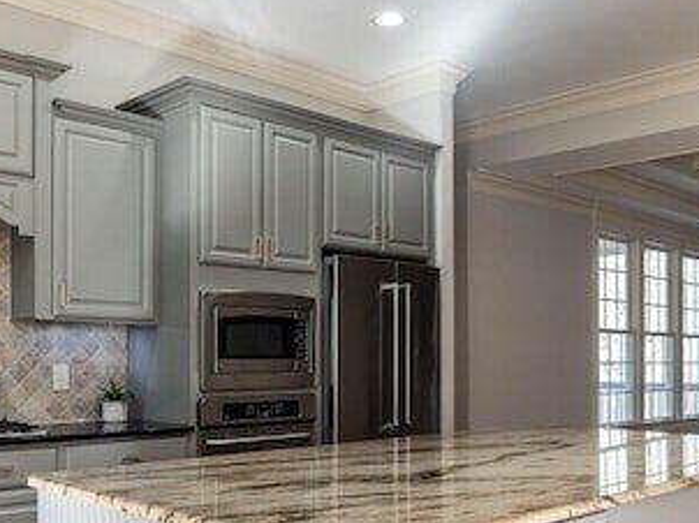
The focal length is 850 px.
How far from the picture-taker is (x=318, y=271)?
428 centimetres

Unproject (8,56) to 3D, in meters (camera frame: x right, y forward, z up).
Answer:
(-1.34, 3.42, 0.79)

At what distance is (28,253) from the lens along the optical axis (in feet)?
11.7

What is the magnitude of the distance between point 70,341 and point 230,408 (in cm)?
82

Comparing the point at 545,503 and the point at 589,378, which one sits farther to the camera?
the point at 589,378

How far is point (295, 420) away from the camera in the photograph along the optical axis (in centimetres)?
405

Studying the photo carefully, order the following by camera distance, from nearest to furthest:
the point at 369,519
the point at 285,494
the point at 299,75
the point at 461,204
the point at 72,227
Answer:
the point at 369,519 < the point at 285,494 < the point at 72,227 < the point at 299,75 < the point at 461,204

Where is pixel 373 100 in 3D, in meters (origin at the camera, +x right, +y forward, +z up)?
(0.15, 5.27, 0.96)

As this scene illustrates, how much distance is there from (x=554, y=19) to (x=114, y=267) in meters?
2.39

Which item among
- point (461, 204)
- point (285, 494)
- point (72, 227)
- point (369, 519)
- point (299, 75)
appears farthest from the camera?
point (461, 204)

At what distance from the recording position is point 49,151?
357cm

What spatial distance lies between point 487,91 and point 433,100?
0.52m

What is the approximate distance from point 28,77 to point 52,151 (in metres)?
0.30

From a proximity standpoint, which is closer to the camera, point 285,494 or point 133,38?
point 285,494

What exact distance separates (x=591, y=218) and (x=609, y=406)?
1703 millimetres

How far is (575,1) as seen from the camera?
4.02 metres

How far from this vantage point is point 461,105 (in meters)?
5.61

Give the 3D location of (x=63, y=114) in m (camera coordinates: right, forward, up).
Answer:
(-1.21, 3.65, 0.61)

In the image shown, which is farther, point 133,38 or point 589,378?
point 589,378

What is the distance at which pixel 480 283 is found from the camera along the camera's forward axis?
6.32 meters

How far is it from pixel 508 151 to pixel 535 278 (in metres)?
1.39

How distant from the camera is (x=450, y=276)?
16.2 feet

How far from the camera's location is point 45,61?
3.51 metres
